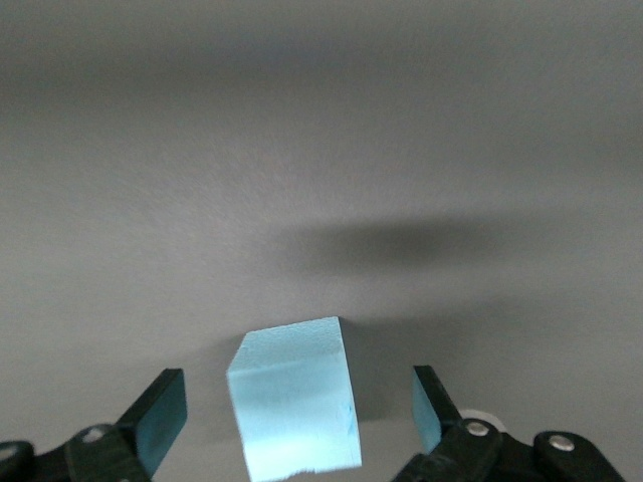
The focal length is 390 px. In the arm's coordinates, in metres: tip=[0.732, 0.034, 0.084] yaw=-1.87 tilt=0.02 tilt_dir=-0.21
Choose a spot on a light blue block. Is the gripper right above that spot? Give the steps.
Light blue block: pixel (288, 381)
Where the gripper would land: (304, 366)
Offset right in the image: about -0.007 m
Offset up in the image: about -0.006 m
Image right, in the arm's axes = (cos(yaw), sin(yaw)) = (cos(-1.87), sin(-1.87)) = (-0.295, -0.956)
Image up, in the arm's axes = (-sin(yaw), cos(yaw)) = (0.956, -0.295)
Move = offset right * image right + offset up * image up = -0.007 * (-0.295, -0.956) + (-0.006) * (0.956, -0.295) = (-0.004, 0.008) m
Goal = tip + move = (0.732, 0.034) + (-0.004, 0.008) = (0.728, 0.042) m
Distance to move = sqrt((-0.004)^2 + 0.008^2) = 0.009 m
Lined up (within 0.02 m)? 0.009 < 0.02, so yes
